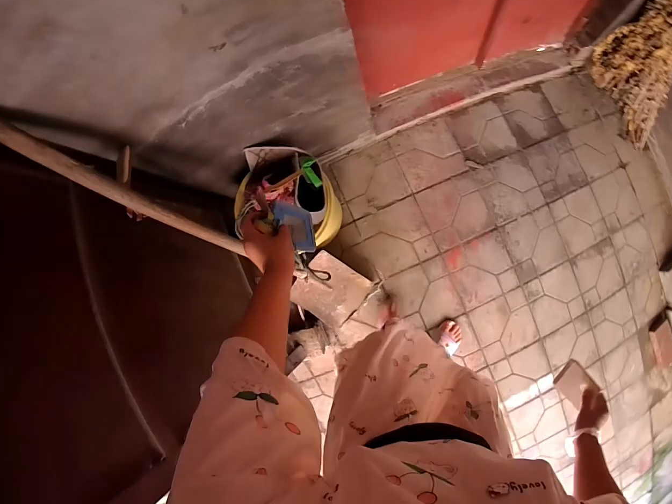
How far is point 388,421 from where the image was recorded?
53.1 centimetres

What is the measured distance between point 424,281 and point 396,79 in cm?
73.3

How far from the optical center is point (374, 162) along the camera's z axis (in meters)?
1.193

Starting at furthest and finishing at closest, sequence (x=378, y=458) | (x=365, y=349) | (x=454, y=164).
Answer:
(x=454, y=164) → (x=365, y=349) → (x=378, y=458)

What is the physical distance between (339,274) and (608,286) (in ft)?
3.653

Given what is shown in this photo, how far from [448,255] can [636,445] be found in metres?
1.465

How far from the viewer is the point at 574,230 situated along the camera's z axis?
1.057 meters

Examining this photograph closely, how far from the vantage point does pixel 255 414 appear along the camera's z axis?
285 millimetres

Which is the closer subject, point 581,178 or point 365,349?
point 365,349

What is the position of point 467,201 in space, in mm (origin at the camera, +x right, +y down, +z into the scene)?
(477, -184, 1124)

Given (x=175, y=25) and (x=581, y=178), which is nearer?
(x=175, y=25)

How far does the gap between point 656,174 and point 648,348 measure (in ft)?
2.680

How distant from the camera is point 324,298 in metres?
1.154

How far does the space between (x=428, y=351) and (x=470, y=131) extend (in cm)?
85.2

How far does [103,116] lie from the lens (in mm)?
470

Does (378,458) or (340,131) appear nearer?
(378,458)

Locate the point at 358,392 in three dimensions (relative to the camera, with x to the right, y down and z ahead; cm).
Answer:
(3.8, 26.0, 57.4)

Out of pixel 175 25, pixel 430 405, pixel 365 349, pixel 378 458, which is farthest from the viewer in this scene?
pixel 365 349

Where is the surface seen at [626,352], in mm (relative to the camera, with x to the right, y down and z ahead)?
(1270, 464, 989)

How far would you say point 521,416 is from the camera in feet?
3.519

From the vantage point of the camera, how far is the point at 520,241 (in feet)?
3.581

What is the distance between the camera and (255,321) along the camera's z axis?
0.478 meters

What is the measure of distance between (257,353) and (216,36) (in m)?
0.481
